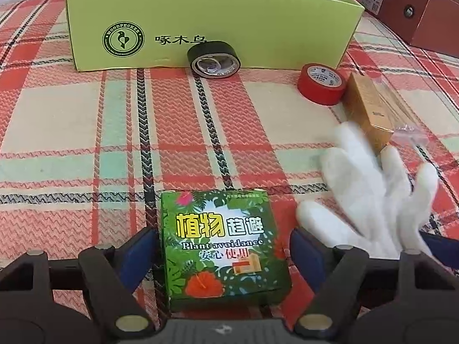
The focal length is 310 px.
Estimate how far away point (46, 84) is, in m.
0.241
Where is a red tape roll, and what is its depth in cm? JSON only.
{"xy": [322, 83], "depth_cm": 27.5}
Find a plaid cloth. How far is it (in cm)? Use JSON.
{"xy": [18, 133], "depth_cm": 20.0}
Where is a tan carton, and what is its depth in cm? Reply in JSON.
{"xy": [370, 110], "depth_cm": 23.8}
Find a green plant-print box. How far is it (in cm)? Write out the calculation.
Pixel: (223, 248)
Endpoints: (162, 251), (275, 244)
Size in pixels = √((275 − 162)² + (251 − 244)²) = 113 px
Physical size ≈ 5.1 cm
Depth = focal length × physical size / size in pixels = 310 × 5.1 / 113 = 14.0 cm
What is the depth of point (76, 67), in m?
0.252
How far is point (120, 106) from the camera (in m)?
0.234
